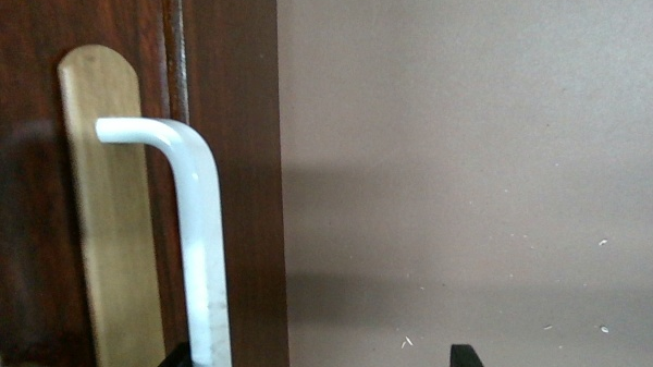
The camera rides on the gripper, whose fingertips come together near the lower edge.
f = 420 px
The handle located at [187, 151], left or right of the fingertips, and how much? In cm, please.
It comes to 3.7 cm to the left.

